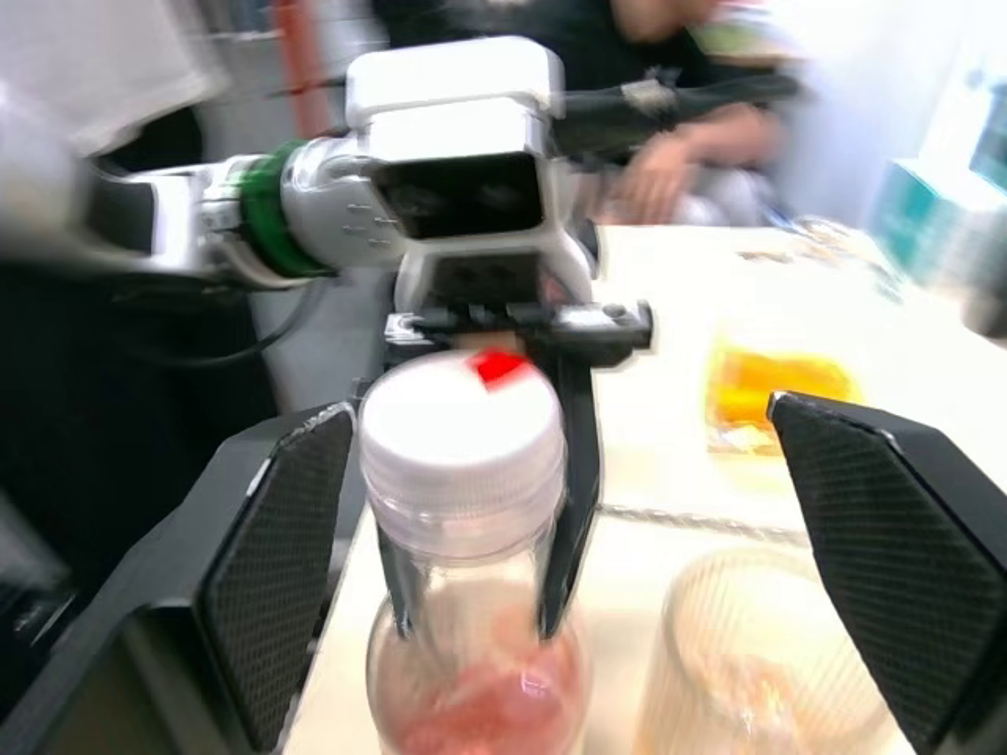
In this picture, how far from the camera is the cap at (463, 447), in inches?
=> Relative to the camera, the cap at (463, 447) sits at a depth of 3.8 in.
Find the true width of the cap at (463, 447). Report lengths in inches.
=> Side to side, the width of the cap at (463, 447) is about 1.4 in.
